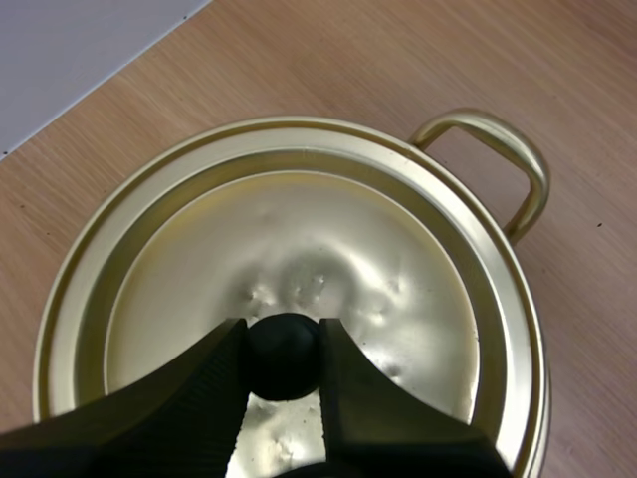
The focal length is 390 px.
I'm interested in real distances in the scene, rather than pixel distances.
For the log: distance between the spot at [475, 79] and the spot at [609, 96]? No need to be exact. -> Roughly 80 mm in a straight line.
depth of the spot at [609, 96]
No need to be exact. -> 229 mm.
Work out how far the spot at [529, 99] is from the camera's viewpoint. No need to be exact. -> The depth is 229 mm.
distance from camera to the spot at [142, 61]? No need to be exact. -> About 238 mm.
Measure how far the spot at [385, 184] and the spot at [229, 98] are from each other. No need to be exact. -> ~135 mm
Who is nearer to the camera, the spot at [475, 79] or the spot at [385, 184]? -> The spot at [385, 184] is nearer.
